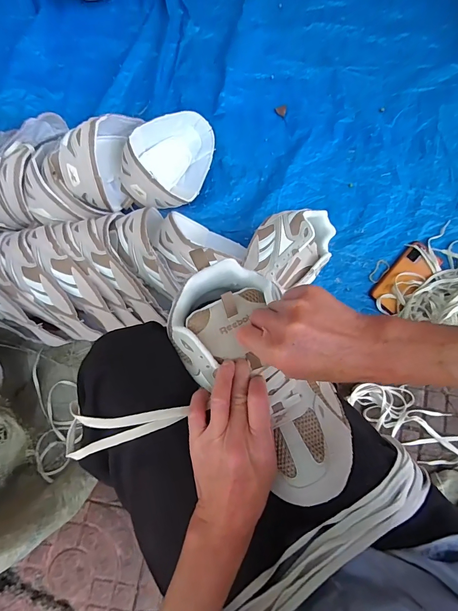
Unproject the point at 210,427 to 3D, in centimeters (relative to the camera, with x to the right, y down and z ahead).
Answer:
(-1.5, 10.2, 29.0)

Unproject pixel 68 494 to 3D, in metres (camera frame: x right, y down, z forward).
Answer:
(-0.254, 0.300, 0.552)

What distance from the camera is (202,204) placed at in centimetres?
76.7

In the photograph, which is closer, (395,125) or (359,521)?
(359,521)

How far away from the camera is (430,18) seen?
0.850 m

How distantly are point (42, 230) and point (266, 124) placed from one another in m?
0.552

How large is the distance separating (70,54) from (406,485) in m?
1.076

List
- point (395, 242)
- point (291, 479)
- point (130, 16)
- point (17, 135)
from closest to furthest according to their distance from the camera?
point (291, 479)
point (17, 135)
point (395, 242)
point (130, 16)

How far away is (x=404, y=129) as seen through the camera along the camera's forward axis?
804 mm

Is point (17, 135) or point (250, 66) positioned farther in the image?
point (250, 66)

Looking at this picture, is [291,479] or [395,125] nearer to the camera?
[291,479]

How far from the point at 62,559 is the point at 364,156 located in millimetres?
1028

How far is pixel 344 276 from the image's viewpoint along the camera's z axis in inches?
29.42

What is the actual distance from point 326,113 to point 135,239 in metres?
0.553

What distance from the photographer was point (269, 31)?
0.837m

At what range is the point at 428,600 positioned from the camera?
0.273 metres

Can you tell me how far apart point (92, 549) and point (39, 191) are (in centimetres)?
68.1

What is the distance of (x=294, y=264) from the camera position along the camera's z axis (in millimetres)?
649

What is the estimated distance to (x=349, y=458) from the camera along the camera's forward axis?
0.333 meters

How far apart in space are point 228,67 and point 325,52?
0.804ft

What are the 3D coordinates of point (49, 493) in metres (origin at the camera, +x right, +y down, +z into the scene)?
(-0.286, 0.299, 0.553)

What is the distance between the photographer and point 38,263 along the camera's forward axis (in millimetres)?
588

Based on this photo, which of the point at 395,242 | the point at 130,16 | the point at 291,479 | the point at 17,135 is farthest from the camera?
the point at 130,16
